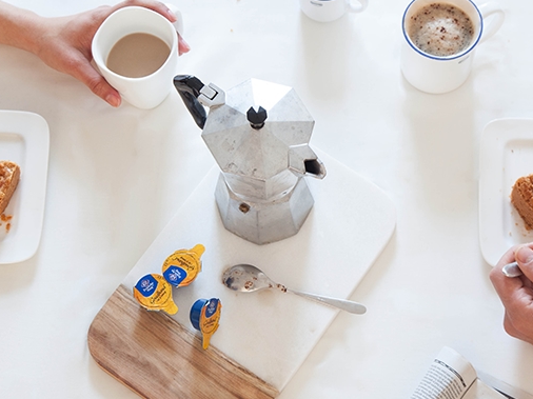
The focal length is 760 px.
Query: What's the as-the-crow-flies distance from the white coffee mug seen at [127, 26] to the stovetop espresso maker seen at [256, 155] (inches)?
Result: 10.0
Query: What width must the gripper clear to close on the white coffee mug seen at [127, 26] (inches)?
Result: 3.4
